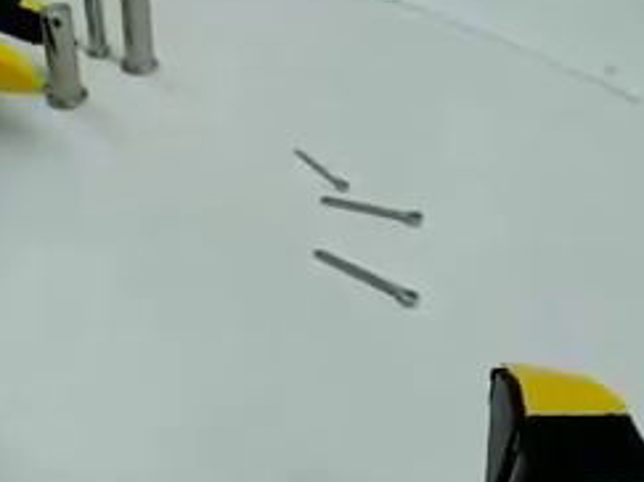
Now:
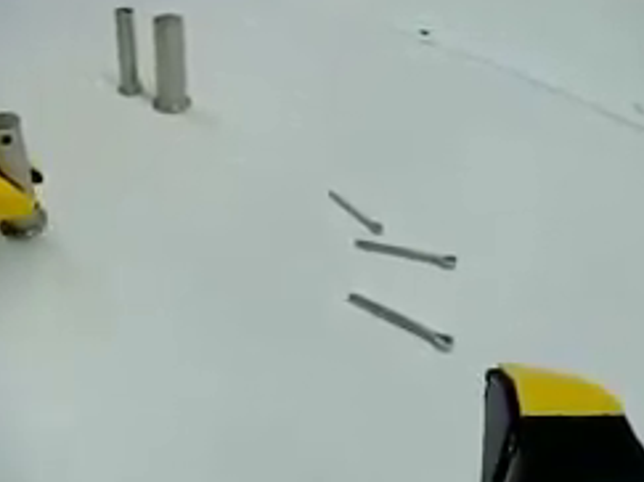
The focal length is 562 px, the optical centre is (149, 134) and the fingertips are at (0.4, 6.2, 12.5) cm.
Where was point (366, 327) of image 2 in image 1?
[332, 284]
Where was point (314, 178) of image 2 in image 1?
[280, 137]
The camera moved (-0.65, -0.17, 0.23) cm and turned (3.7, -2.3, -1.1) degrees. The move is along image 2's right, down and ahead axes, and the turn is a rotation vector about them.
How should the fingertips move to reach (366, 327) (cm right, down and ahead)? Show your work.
Same point in image 1: (332, 284)
Lens distortion: too large to triangulate
Estimated depth ≈ 21.8 cm
Right of the camera ≈ 9.3 cm
Down from the camera ≈ 8.3 cm
Offset = (right, down, depth) - fingertips = (9.3, 8.3, 21.8) - (0.4, 6.2, 12.5) = (8.9, 2.1, 9.3) cm
Between the fingers? no
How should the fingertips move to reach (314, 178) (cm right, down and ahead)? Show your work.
Same point in image 1: (280, 137)
Lens distortion: too large to triangulate
Estimated depth ≈ 30.9 cm
Right of the camera ≈ 9.4 cm
Down from the camera ≈ 2.5 cm
Offset = (right, down, depth) - fingertips = (9.4, 2.5, 30.9) - (0.4, 6.2, 12.5) = (9.0, -3.7, 18.4) cm
Between the fingers? no
